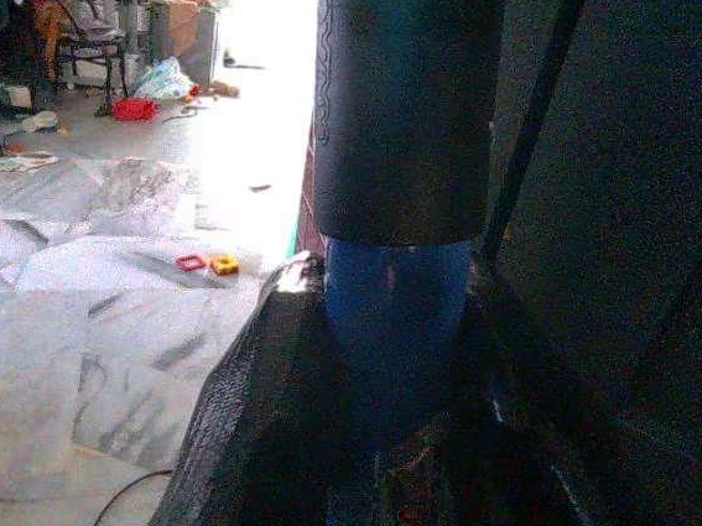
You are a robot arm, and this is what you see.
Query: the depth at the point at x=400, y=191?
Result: About 6.1 cm from the camera.
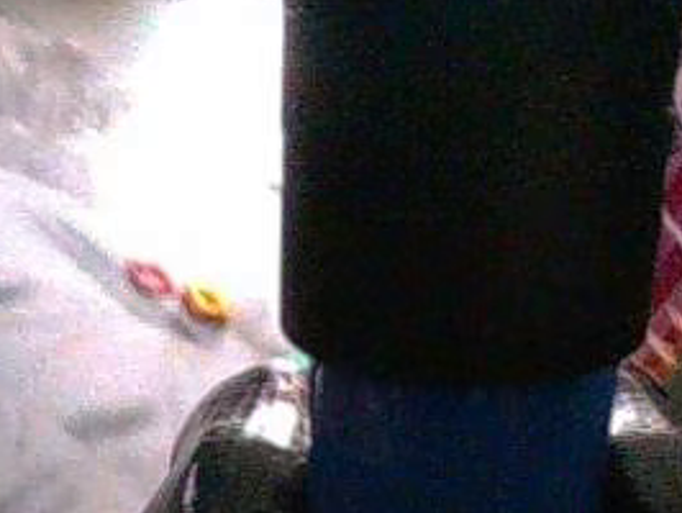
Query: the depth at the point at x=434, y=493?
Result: About 6.3 cm from the camera.
